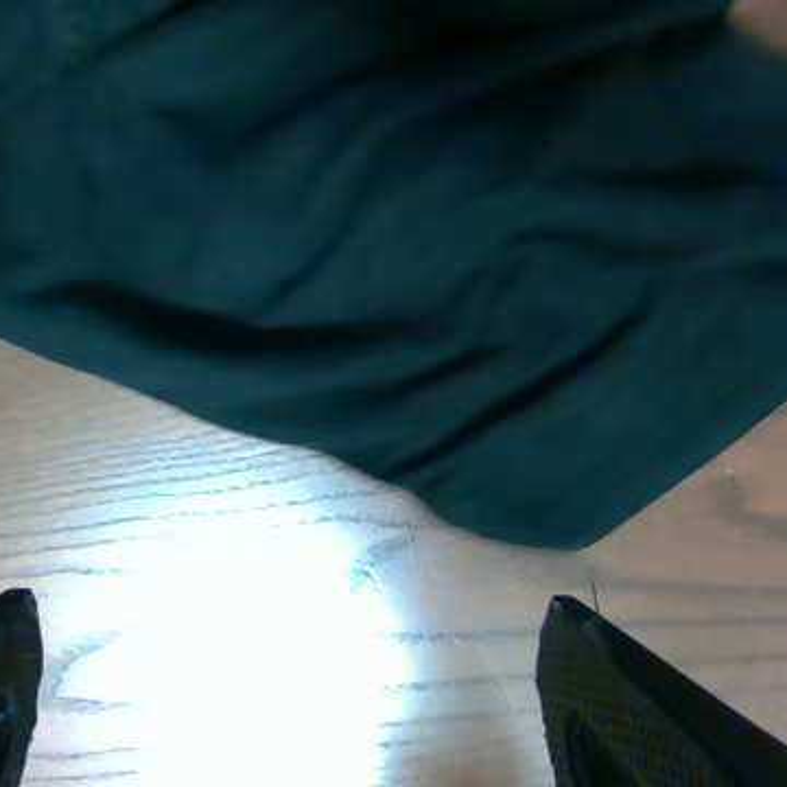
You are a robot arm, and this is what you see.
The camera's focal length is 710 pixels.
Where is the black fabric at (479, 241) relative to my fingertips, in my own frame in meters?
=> 0.075 m right, 0.007 m up and 0.214 m forward.
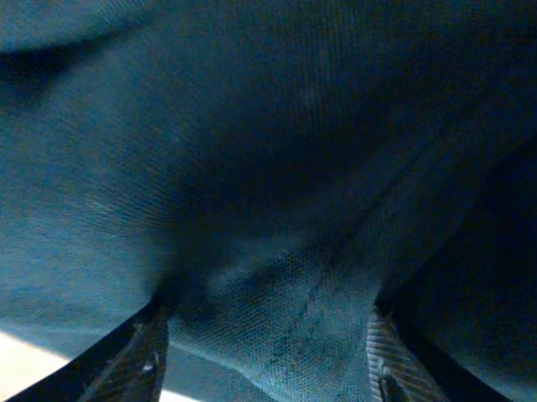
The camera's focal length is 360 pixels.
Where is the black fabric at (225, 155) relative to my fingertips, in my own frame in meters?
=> 0.011 m left, 0.044 m up and 0.014 m forward.
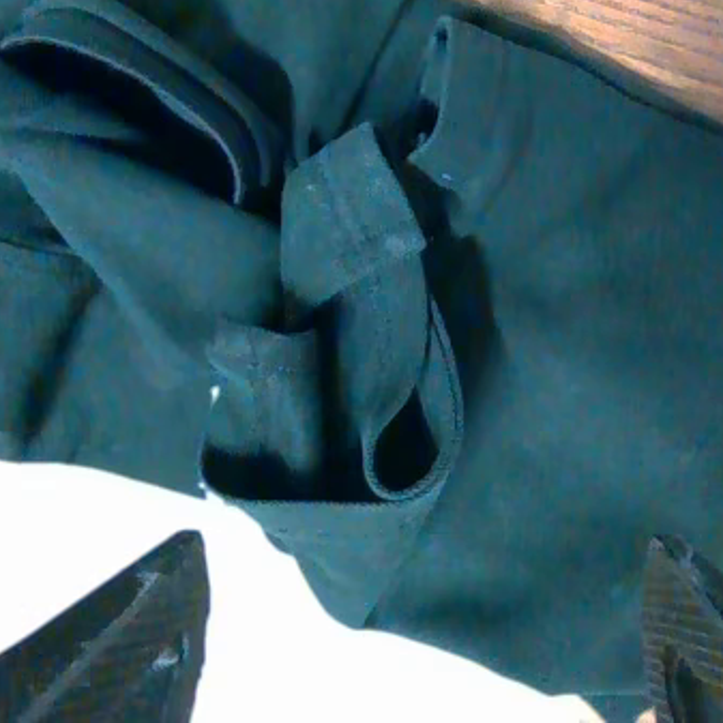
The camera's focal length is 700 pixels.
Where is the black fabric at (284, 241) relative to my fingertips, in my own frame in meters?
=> 0.043 m left, 0.011 m up and 0.126 m forward.
